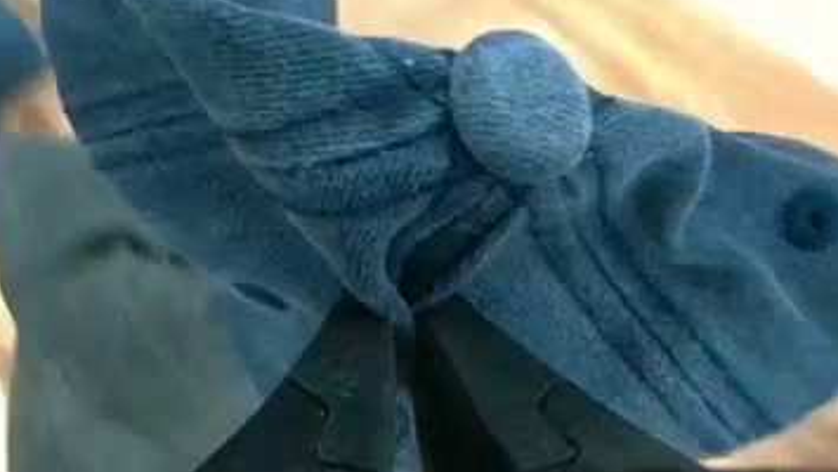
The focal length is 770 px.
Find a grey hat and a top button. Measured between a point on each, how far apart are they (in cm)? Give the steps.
Grey hat: pixel (135, 390), depth: about 32.3 cm
Top button: pixel (522, 116), depth: about 9.9 cm
Offset in the image plane: about 14.6 cm
Depth offset = 32.3 - 9.9 = 22.4 cm
Straight-line distance = sqrt(offset in the image plane^2 + depth offset^2) = sqrt(14.6^2 + 22.4^2) = 26.7 cm
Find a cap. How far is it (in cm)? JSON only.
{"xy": [695, 260], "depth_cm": 11.2}
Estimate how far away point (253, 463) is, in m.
0.059
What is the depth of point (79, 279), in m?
0.334
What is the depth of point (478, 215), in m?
0.104
